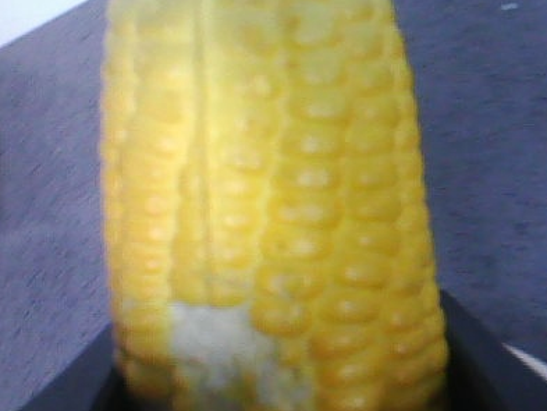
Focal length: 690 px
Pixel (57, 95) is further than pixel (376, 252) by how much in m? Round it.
approx. 0.45 m

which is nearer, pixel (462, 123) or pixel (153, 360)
pixel (153, 360)

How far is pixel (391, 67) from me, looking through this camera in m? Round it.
approx. 0.09 m

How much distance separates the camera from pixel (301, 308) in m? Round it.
approx. 0.08 m

